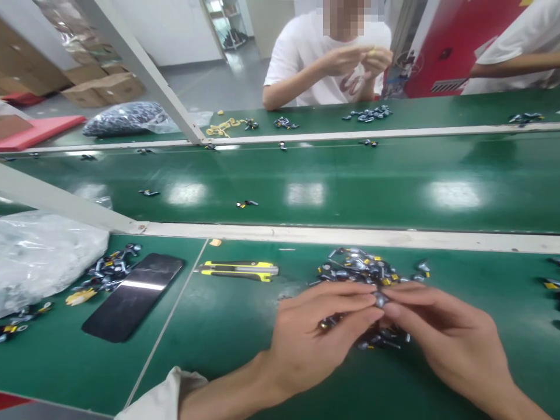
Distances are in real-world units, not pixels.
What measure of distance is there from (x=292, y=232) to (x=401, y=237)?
0.664 feet

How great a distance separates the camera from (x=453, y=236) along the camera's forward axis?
0.296 metres

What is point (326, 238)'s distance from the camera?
1.111 feet

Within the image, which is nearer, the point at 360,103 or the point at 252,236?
the point at 252,236

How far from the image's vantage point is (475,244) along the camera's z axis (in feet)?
0.925

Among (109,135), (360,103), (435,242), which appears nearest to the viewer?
(435,242)

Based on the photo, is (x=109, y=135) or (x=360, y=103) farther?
(x=109, y=135)

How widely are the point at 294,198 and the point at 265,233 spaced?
10.756ft

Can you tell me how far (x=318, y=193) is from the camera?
3065mm

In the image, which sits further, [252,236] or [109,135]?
[109,135]

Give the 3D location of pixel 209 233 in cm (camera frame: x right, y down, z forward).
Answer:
(-14.7, 6.7, 39.5)

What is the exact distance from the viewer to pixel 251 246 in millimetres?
356

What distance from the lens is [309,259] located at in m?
0.314

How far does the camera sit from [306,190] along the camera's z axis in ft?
10.354

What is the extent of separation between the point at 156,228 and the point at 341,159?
6.013 feet

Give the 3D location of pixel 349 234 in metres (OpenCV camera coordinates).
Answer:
(0.135, 0.062, 0.338)

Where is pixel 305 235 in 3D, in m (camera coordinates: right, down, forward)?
(0.051, 0.065, 0.349)

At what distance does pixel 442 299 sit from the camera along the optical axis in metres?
0.141

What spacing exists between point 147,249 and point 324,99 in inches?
38.06

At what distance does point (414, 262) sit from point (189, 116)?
2.548 feet

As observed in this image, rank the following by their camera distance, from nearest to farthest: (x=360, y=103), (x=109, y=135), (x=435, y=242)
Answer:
1. (x=435, y=242)
2. (x=360, y=103)
3. (x=109, y=135)

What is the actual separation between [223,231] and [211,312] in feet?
0.615

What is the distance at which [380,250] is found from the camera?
303 mm
